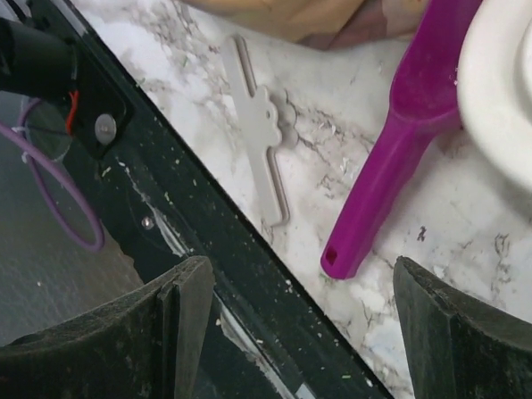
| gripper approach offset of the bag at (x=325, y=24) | 5.6 in |
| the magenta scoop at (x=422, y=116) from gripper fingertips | 4.3 in |
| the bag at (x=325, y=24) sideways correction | right by 0.4 in |
